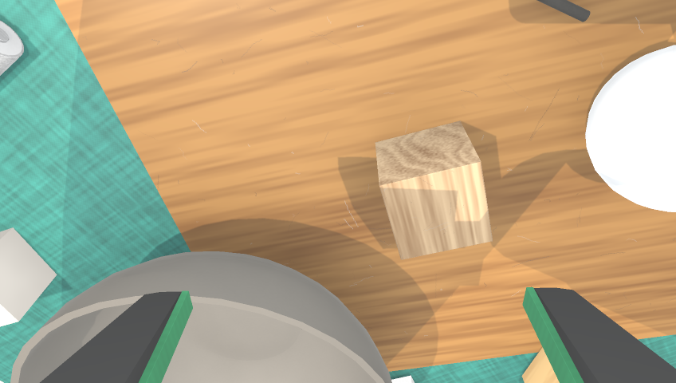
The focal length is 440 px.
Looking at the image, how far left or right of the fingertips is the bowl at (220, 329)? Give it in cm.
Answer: Around 7.2 cm left.
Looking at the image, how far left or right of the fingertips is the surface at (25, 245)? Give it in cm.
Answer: Around 16.5 cm left.
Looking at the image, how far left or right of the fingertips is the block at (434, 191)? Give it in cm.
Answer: Around 2.9 cm right.
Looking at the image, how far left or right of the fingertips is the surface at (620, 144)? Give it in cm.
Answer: Around 8.6 cm right.
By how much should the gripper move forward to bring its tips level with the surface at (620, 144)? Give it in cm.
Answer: It's 6.2 cm.
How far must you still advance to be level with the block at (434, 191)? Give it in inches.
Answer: 2.7 in more.
